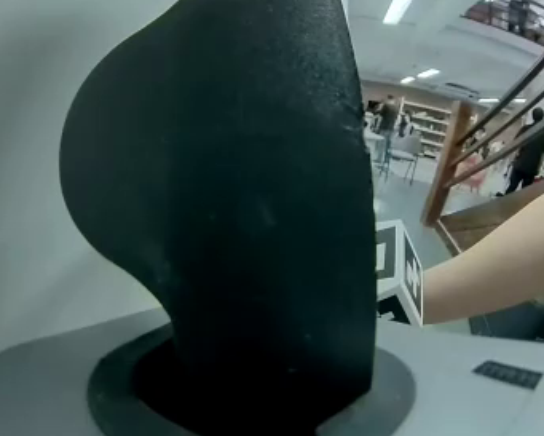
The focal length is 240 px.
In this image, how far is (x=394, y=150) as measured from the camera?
138.95 inches

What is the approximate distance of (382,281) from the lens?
162 millimetres

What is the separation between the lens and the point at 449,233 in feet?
6.850

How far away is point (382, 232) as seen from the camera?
202mm

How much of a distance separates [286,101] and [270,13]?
0.023 metres

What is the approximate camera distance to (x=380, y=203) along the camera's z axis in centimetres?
267.7

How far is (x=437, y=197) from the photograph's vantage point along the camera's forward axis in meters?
2.208

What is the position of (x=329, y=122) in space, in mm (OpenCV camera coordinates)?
(13, -21, 49)

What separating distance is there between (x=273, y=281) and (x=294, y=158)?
2.7 centimetres

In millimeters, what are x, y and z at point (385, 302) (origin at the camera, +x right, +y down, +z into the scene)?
(78, 59, 159)

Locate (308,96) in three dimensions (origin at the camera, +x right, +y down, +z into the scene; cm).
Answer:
(0.9, -2.6, 4.8)

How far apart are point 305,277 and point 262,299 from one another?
11 millimetres

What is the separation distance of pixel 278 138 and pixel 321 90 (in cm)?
1.5

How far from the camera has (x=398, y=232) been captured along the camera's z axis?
0.190m

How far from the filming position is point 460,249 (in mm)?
1882

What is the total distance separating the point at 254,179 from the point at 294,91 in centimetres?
2.1

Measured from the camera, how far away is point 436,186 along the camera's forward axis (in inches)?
85.92
